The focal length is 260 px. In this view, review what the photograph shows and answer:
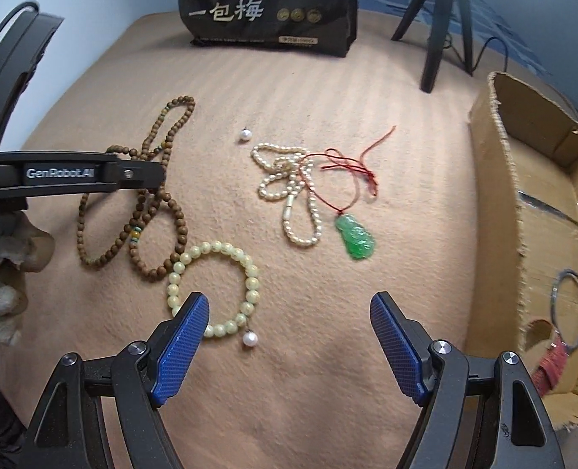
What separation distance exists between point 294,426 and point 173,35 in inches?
21.23

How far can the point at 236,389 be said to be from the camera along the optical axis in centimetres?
12.9

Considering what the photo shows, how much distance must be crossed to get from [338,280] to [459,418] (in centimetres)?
11.0

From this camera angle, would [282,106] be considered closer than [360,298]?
No

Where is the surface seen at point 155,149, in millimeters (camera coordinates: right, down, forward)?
(-119, -75, 201)

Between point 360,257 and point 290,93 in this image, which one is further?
point 290,93

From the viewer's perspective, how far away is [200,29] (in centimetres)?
26.0

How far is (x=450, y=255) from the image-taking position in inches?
5.81

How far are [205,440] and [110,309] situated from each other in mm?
112

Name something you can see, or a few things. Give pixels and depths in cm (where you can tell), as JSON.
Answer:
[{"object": "white pearl necklace", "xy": [290, 195]}, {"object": "green jade pendant", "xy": [356, 236], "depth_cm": 15.7}, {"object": "open cardboard box", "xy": [501, 181], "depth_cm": 11.3}, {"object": "pale yellow bead bracelet", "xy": [214, 283]}, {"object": "metal bangle", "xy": [568, 308]}, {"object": "black snack bag", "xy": [269, 1]}]

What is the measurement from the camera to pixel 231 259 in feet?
0.52

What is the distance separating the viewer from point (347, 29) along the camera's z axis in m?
0.21

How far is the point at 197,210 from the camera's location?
0.572 feet

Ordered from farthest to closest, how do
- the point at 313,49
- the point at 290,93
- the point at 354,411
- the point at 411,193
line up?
the point at 313,49 → the point at 290,93 → the point at 411,193 → the point at 354,411

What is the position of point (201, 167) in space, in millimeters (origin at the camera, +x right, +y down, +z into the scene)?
(-68, -52, 190)

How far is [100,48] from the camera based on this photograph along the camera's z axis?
334mm

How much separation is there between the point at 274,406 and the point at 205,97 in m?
0.27

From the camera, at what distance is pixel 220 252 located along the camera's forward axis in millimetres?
161
